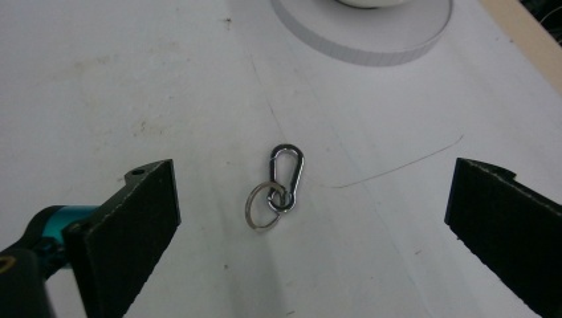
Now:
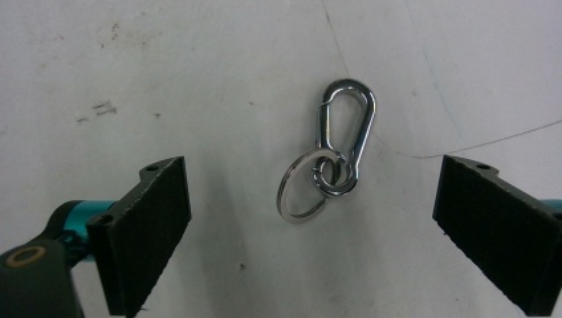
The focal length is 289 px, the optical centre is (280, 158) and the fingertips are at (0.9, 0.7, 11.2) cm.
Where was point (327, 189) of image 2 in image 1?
[278, 208]
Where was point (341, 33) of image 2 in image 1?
[280, 119]
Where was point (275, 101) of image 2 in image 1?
[242, 160]
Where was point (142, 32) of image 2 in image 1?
[159, 125]
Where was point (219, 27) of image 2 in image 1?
[207, 120]
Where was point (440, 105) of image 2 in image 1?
[345, 155]
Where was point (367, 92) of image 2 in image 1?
[298, 150]
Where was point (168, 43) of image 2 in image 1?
[176, 130]
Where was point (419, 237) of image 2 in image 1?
[341, 238]
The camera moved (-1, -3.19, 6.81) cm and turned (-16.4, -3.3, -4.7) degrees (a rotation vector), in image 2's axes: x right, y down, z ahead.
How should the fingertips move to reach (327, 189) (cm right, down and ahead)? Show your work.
In image 1: (278, 208)
Lens distortion: small
With the camera's turn undone = (278, 208) rotated by (16.4, 3.3, 4.7) degrees = (294, 125)
Disparity in y = 125 - 189 = -64 px
Pixels from centre = 125 - 158 = -33 px
Depth = (focal length * move down - pixels from centre * move ahead) / disparity = (289 * (-3.19) - (-33) * 6.81) / (-64) = (-921.91 - (-224.73)) / (-64) = -697.18 / (-64) = 10.9 cm
Right of the camera = (x - centre x) * depth / focal length = (327 - 280) * 10.9 / 289 = 1.8 cm
Down from the camera = (y - centre y) * depth / focal length = (189 - 158) * 10.9 / 289 = 1.2 cm
From the fingertips = (right, down, depth) - fingertips = (1.8, 1.2, 10.9) - (0.9, 0.7, 11.2) = (0.9, 0.5, -0.3) cm
Between the fingers? yes
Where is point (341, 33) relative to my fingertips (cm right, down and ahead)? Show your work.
In image 1: (280, 119)
Lens distortion: small
With the camera's turn undone = (280, 119) rotated by (16.4, 3.3, 4.7) degrees = (305, 30)
Disparity in x = 305 - 341 = -36 px
Pixels from centre = 305 - 280 = 25 px
Depth = (focal length * move right - pixels from centre * move ahead) / disparity = (289 * (-1) - 25 * 6.81) / (-36) = (-289 - 170.25) / (-36) = -459.25 / (-36) = 12.8 cm
Right of the camera = (x - centre x) * depth / focal length = (341 - 280) * 12.8 / 289 = 2.7 cm
Down from the camera = (y - centre y) * depth / focal length = (33 - 158) * 12.8 / 289 = -5.5 cm
From the fingertips = (right, down, depth) - fingertips = (2.7, -5.5, 12.8) - (0.9, 0.7, 11.2) = (1.8, -6.2, 1.6) cm
Between the fingers? no
